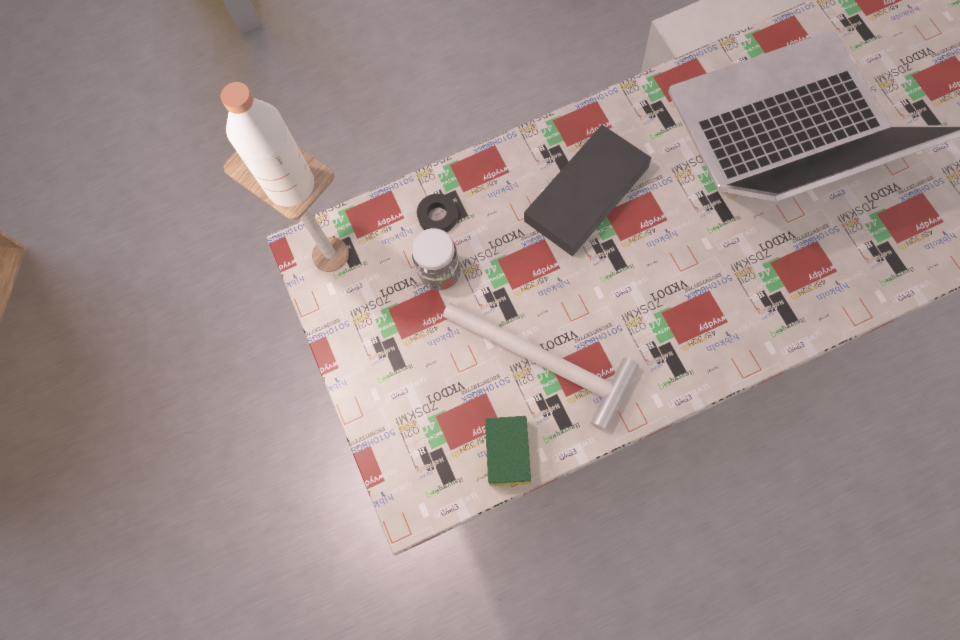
The jar located at (436, 259) or the bottle located at (266, 146): which one is nearer the camera?

bottle

Distance from camera to the box located at (587, 189): does it exceed 2 m?

No

Which of the hammer located at (555, 364) and pixel (181, 278) is the camera farther from?

pixel (181, 278)

How far into the scene is pixel (286, 566), counting from the camera, in metres?

1.87

need distance the hammer located at (555, 364) to the box located at (587, 189)
Give it in metres.

0.29

